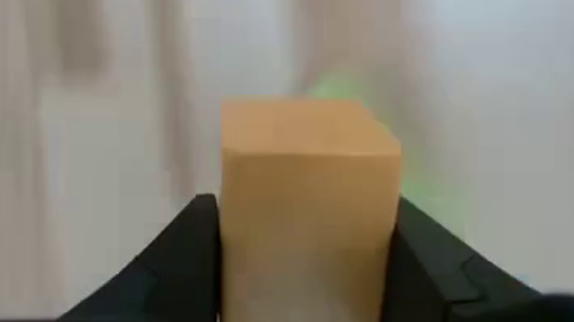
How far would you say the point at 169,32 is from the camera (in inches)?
6.01

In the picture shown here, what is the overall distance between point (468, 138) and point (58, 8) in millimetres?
130

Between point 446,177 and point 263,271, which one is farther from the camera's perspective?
point 446,177

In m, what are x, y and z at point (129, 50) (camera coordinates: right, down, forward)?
(-0.049, -0.034, 0.154)

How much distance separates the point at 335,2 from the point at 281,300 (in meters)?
0.097

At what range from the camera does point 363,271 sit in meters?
0.088

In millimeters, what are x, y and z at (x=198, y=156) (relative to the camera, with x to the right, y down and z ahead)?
(-28, -2, 160)

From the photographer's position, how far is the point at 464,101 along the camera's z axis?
158 mm

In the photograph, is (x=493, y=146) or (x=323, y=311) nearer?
(x=323, y=311)

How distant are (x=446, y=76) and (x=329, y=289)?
3.67 inches

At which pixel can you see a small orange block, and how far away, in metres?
(308, 199), 0.081 metres

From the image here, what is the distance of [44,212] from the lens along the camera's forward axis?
0.163 metres

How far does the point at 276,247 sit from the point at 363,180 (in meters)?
0.017

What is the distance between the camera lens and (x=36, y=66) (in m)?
0.154

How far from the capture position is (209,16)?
152mm

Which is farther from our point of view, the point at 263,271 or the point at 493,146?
the point at 493,146

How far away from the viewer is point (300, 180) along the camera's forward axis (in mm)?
79

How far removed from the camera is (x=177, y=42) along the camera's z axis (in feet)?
0.503
